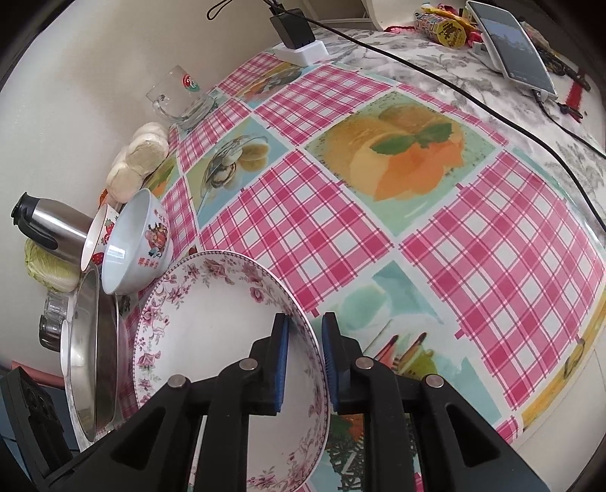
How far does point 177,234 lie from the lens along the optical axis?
0.230m

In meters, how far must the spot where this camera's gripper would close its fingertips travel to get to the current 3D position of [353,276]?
0.040

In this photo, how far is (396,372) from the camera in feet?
0.344

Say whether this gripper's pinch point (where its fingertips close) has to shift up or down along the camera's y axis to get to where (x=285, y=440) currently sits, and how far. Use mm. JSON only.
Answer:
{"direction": "down", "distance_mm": 67}

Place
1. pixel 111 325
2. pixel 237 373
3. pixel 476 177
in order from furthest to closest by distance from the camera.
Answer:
pixel 111 325, pixel 476 177, pixel 237 373

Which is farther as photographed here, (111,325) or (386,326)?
(111,325)

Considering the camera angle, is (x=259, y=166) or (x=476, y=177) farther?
(x=259, y=166)

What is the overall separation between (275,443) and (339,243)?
13.2cm

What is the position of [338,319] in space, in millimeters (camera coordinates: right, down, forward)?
(21, 34, 129)

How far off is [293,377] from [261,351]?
0.133 ft

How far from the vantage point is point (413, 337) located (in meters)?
0.107

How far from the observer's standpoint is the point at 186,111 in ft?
1.032

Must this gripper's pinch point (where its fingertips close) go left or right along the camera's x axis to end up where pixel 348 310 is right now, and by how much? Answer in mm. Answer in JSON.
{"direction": "right", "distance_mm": 25}

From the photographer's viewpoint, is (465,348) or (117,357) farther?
(117,357)

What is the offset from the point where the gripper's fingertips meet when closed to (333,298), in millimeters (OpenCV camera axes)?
(17, -14, 6)

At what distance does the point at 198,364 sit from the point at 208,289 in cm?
6.0

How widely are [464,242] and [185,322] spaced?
0.679ft

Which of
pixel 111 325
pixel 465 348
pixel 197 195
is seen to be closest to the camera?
pixel 465 348

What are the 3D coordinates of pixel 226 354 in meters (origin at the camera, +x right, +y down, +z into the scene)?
(-0.053, 0.066, 0.147)

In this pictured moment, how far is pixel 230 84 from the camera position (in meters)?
0.353

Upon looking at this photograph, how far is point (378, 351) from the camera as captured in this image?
11.3cm

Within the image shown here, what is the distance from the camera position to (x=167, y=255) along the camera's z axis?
0.205 metres

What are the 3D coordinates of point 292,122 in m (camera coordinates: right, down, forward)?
(-0.010, -0.142, 0.210)

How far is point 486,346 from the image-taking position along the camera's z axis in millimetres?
86

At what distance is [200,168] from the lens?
0.841 ft

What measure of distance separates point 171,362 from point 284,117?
266 mm
